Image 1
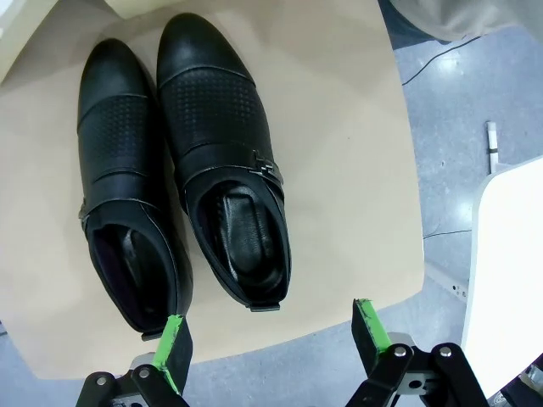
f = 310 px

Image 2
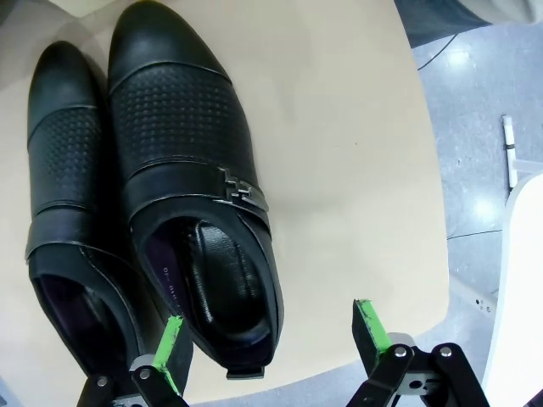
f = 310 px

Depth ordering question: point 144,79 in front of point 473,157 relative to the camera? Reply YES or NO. YES.
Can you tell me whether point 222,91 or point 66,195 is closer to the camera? Point 66,195.
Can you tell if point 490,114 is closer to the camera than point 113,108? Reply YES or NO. NO.
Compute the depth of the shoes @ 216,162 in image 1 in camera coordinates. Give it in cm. 21.2 centimetres.
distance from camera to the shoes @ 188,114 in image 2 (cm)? 17.6 centimetres.
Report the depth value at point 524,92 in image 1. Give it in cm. 130.0 centimetres.
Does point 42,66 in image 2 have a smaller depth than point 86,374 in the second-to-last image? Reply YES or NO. YES.
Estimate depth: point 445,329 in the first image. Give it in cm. 153.4 centimetres.
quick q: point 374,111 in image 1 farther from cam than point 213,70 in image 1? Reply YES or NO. YES.
